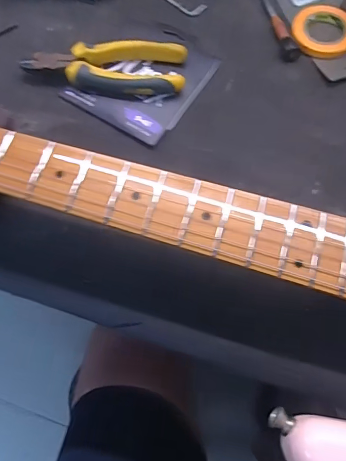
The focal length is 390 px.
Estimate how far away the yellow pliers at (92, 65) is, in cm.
36.1
